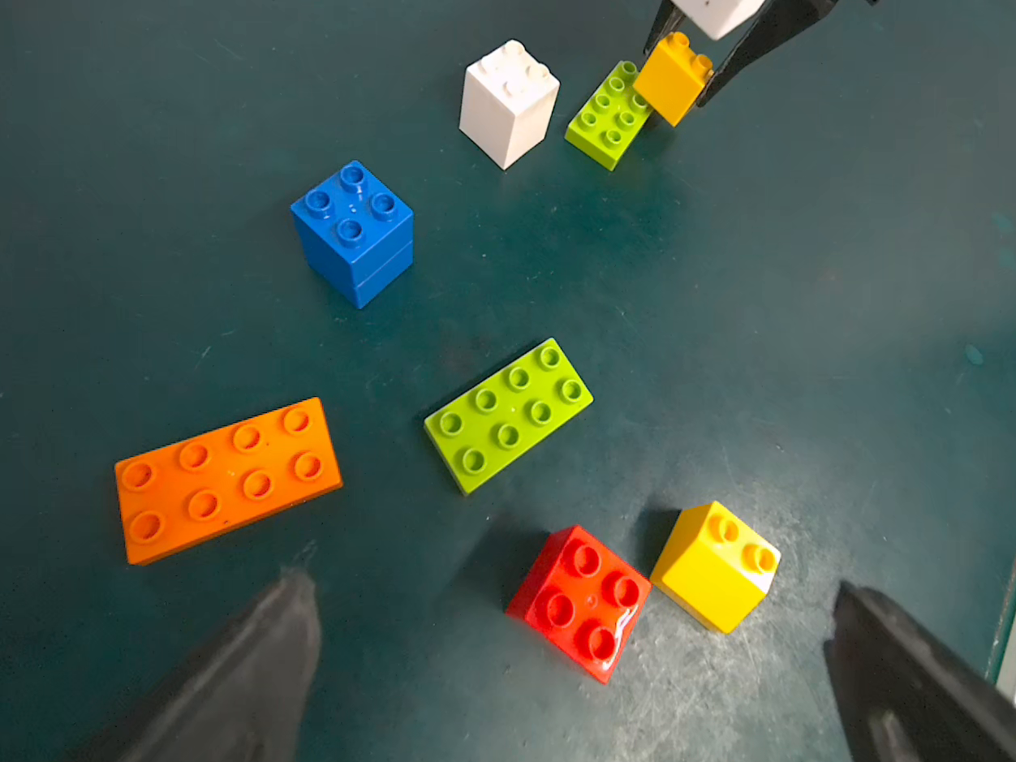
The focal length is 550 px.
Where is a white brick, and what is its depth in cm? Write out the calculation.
Position in the image: (510, 88)
Opposite edges: (468, 66), (543, 136)
Size in pixels = sqrt((543 - 468)^2 + (136 - 66)^2) = 103 px
Actual size: about 4.6 cm
Depth = focal length * actual size / size in pixels = 550 * 4.6 / 103 = 24.6 cm
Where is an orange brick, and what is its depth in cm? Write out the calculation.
Position in the image: (239, 473)
Opposite edges: (208, 433), (239, 527)
Size in pixels = sqrt((239 - 208)^2 + (527 - 433)^2) = 99 px
Actual size: about 3.2 cm
Depth = focal length * actual size / size in pixels = 550 * 3.2 / 99 = 17.8 cm
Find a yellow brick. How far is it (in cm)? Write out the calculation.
Position in the image: (716, 567)
Opposite edges: (681, 606), (746, 526)
Size in pixels = sqrt((746 - 681)^2 + (606 - 526)^2) = 103 px
Actual size: about 3.7 cm
Depth = focal length * actual size / size in pixels = 550 * 3.7 / 103 = 19.8 cm
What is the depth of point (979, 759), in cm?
6.6
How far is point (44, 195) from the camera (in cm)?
21.1
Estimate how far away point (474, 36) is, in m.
0.30
